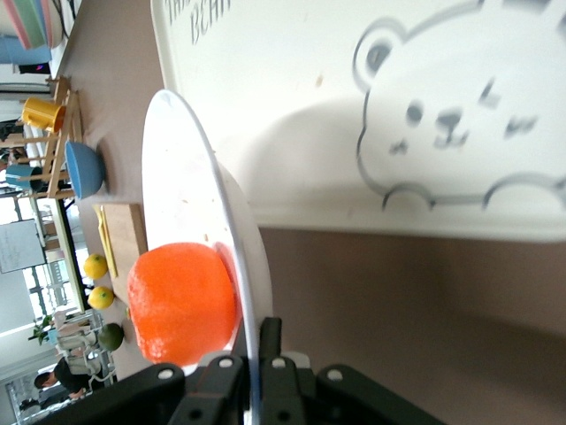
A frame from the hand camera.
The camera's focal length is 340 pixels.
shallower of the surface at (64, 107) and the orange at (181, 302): The orange at (181, 302).
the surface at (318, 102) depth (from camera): 23 cm.
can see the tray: Yes.
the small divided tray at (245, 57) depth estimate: No small divided tray visible.
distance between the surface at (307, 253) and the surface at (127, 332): 87 cm.
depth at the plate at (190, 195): 26 cm.
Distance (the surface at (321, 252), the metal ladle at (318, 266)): Not in frame.
